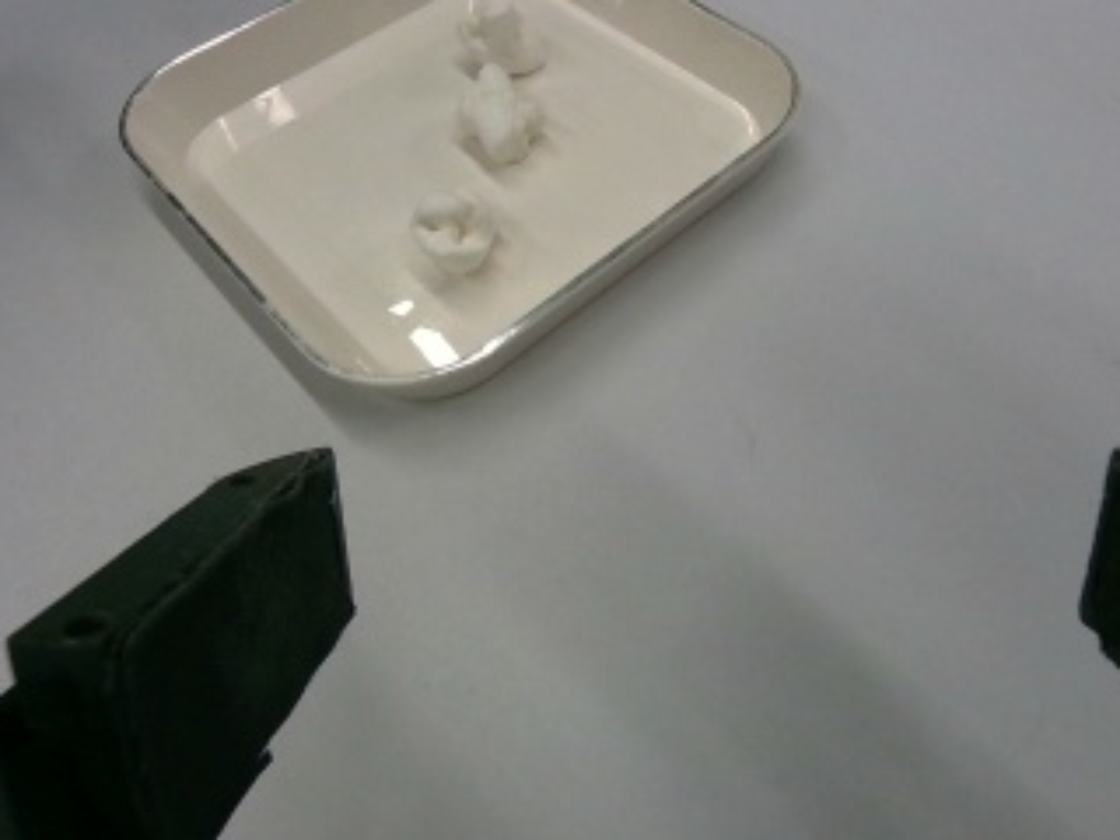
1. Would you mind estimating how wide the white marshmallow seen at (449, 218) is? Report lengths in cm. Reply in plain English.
In reality, the white marshmallow seen at (449, 218) is 2.0 centimeters wide.
